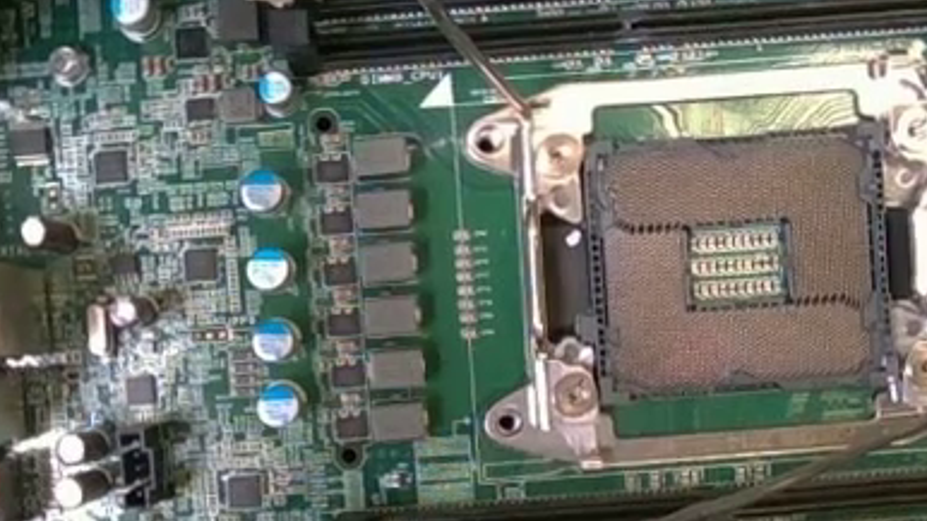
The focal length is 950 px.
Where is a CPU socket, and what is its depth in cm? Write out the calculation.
Position in the image: (774, 226)
Endpoints: (732, 72), (761, 455)
Span in the image = √((761 - 732)² + (455 - 72)²) = 384 px
Real span ≈ 7.7 cm
Distance = focal length × real span / span in the image = 950 × 7.7 / 384 = 19.0 cm
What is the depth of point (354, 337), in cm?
19.0
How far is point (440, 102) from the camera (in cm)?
18.8
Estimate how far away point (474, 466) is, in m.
0.190
